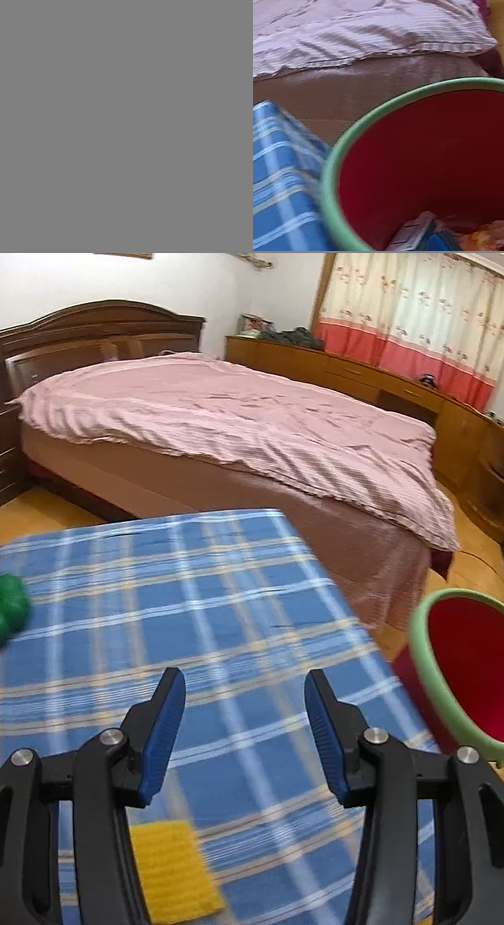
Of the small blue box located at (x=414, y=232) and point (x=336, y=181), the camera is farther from the small blue box located at (x=414, y=232).
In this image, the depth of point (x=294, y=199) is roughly 0.29 metres.
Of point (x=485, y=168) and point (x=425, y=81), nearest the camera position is point (x=485, y=168).
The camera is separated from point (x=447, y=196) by 0.43 metres.
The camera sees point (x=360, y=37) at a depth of 0.80 metres.
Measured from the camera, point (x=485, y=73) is 0.74 metres away.
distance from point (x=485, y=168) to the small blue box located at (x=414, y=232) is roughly 0.14 metres
